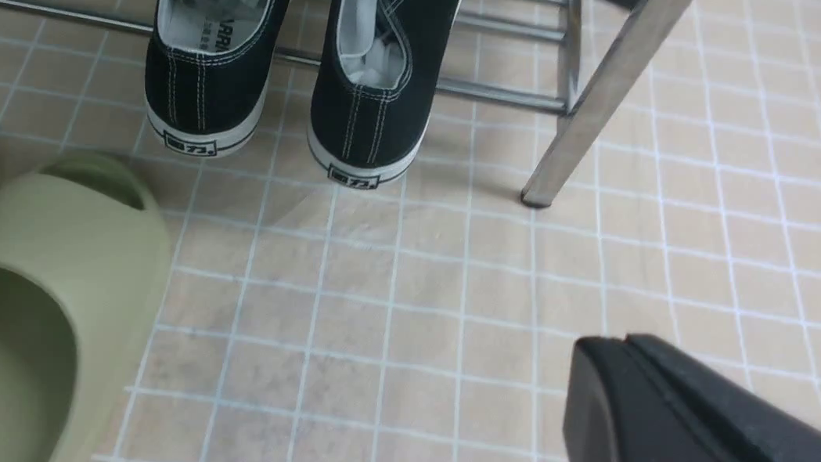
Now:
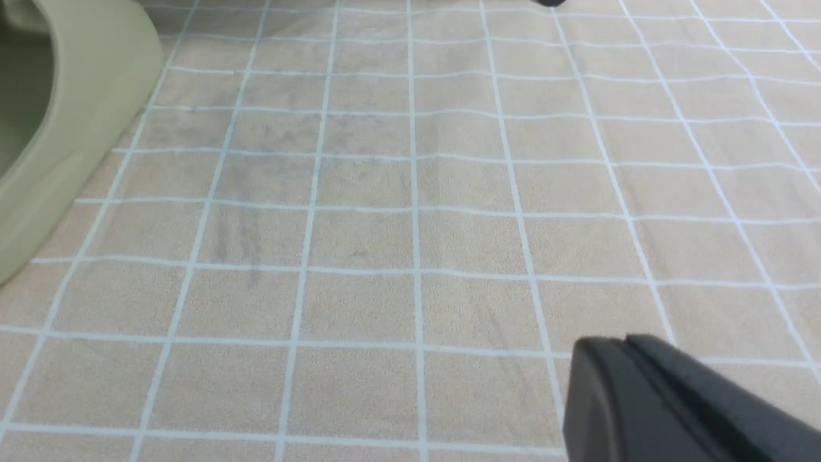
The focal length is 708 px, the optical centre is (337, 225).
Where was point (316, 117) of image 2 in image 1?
[301, 358]
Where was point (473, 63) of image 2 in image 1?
[448, 294]
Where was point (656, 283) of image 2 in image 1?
out of view
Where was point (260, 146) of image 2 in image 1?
[249, 393]
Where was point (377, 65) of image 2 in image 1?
[362, 284]
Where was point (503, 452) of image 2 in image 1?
out of view
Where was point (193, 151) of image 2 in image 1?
[192, 394]
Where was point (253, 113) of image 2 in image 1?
[246, 344]
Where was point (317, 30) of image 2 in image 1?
[313, 220]
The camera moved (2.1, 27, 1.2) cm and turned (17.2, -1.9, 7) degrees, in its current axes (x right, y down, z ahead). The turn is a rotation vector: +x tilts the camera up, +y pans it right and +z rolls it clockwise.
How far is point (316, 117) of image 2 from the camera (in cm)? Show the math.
Match in image 1: (301, 358)
Lens distortion: small
With the camera's turn undone = (301, 358) rotated by (-17.2, 1.9, -7) degrees = (354, 601)
Disparity in y = 601 - 117 = 484 px
Pixels from centre = 601 - 225 = 376 px
Depth = (focal length * move down - pixels from centre * move ahead) / disparity = (708 * 27 - 376 * 1.2) / 484 = (19116 - 451.2) / 484 = 18664.8 / 484 = 38.6 cm
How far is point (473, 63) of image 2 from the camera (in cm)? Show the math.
Match in image 1: (448, 294)
Lens distortion: small
With the camera's turn undone = (448, 294) rotated by (-17.2, 1.9, -7) degrees = (504, 505)
Disparity in y = 505 - 63 = 442 px
Pixels from centre = 505 - 225 = 280 px
Depth = (focal length * move down - pixels from centre * move ahead) / disparity = (708 * 27 - 280 * 1.2) / 442 = (19116 - 336) / 442 = 18780 / 442 = 42.5 cm
